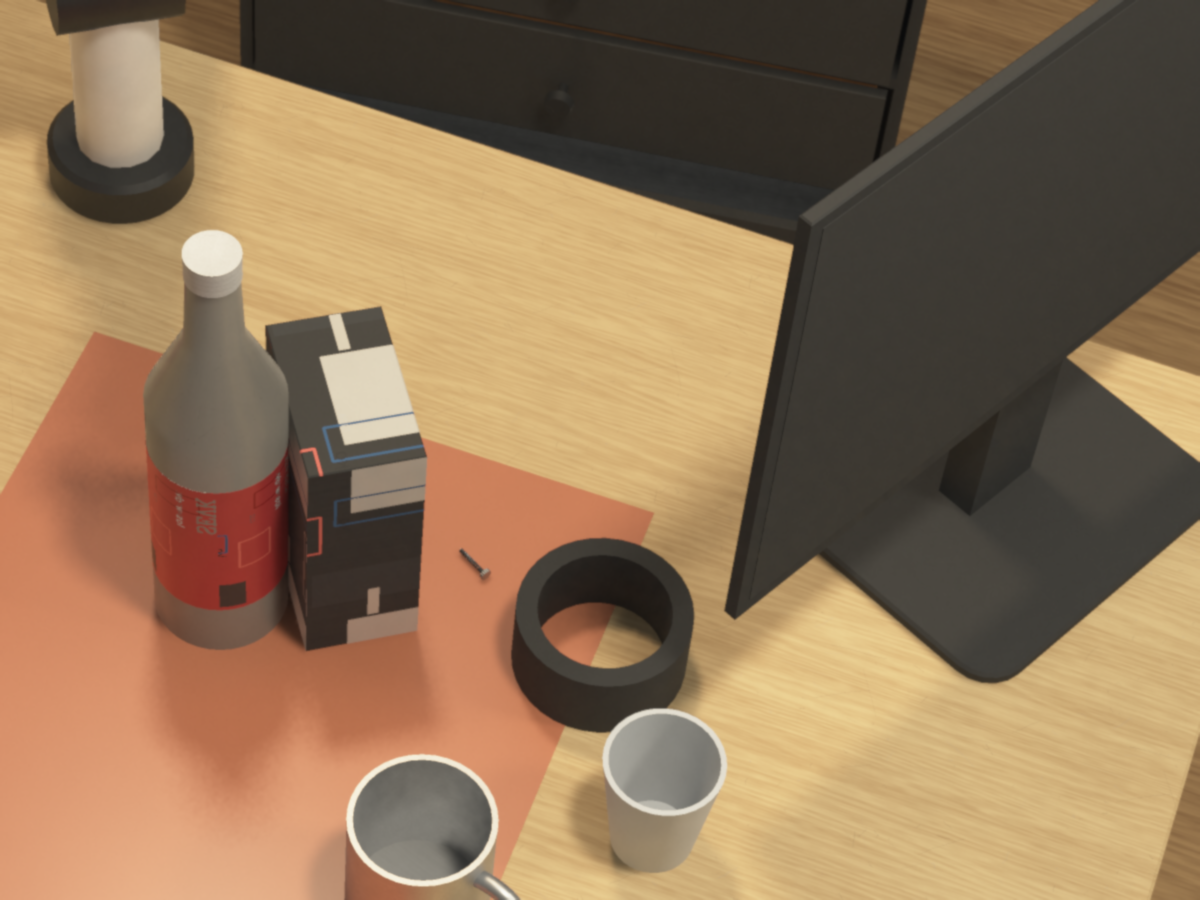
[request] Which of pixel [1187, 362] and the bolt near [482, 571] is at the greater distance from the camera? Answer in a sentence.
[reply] Of the two, pixel [1187, 362] and the bolt near [482, 571], the farther is pixel [1187, 362].
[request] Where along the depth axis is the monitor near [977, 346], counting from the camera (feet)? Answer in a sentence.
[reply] Along the camera's viewing axis, the monitor near [977, 346] is 5.7 ft out.
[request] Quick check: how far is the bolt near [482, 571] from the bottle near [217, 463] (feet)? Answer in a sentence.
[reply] From the bolt near [482, 571] to the bottle near [217, 463] it is 0.8 ft.
